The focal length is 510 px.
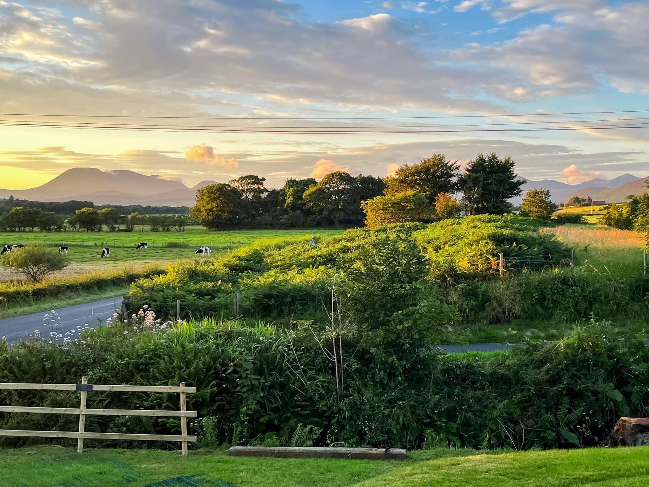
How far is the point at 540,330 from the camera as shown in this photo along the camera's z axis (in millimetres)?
16984

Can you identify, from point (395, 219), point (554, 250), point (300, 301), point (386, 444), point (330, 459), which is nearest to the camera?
point (330, 459)

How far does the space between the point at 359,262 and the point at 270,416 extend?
11.9ft

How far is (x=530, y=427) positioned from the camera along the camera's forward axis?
10.0m

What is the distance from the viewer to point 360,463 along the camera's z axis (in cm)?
725

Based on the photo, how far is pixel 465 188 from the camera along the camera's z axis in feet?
226

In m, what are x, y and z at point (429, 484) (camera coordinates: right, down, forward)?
(1.18, 2.70, 5.74)

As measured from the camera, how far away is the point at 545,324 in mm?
17469

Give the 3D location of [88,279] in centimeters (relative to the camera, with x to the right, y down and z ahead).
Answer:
(-1325, 203, 2872)

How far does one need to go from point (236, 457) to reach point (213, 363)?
9.23ft

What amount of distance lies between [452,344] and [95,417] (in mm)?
10387

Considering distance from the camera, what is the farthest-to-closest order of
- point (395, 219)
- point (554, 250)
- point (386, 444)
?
1. point (395, 219)
2. point (554, 250)
3. point (386, 444)

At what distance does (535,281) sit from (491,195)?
5271 centimetres

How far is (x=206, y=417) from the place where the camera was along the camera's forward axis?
930 cm

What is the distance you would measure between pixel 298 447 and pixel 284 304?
10.6 m

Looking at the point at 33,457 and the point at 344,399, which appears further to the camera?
the point at 344,399

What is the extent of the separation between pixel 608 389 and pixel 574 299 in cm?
825

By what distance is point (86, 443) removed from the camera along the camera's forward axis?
29.0 feet

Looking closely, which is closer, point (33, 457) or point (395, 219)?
point (33, 457)

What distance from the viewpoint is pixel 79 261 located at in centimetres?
4456

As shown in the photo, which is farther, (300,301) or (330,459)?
(300,301)

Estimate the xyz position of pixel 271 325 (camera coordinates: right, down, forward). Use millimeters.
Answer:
(-1298, 2005, 12516)

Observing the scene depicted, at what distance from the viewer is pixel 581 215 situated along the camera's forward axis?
78.1 meters
